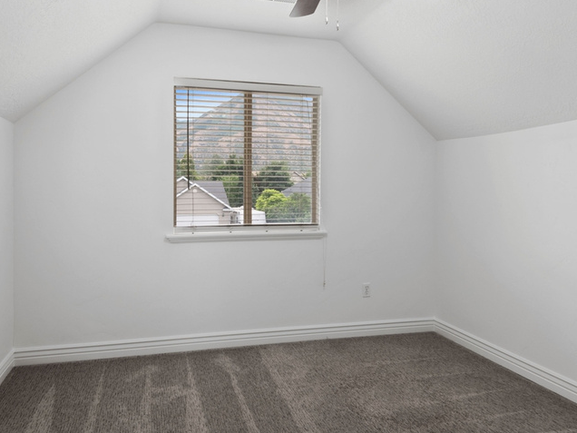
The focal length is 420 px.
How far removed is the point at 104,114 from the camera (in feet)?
9.26

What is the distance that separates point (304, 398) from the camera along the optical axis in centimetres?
250

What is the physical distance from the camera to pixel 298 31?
3.17 metres

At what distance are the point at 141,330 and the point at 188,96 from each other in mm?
1763

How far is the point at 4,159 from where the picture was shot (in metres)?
2.46

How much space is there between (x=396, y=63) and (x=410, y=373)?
217cm

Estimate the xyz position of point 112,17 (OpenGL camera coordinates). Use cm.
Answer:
(-102, 114, -228)

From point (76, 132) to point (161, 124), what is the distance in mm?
586

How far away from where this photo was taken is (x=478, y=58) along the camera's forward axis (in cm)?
256

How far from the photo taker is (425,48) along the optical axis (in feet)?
9.13

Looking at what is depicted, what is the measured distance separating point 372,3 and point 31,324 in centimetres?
308

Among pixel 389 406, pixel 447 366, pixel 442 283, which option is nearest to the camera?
pixel 389 406

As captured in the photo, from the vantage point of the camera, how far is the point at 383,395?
2580mm

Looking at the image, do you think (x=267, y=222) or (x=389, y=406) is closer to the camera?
(x=389, y=406)

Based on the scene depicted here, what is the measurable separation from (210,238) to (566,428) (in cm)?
234

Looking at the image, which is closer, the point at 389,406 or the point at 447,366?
the point at 389,406

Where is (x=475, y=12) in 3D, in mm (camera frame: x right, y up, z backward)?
(969, 1074, -2266)

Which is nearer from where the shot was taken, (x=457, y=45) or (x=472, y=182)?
(x=457, y=45)

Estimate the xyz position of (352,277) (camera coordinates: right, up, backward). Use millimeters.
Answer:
(507, -494, -3527)

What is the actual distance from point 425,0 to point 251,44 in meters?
1.30

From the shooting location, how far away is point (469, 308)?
3417 millimetres

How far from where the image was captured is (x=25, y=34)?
1.76 m

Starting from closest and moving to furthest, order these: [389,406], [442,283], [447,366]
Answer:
[389,406] < [447,366] < [442,283]
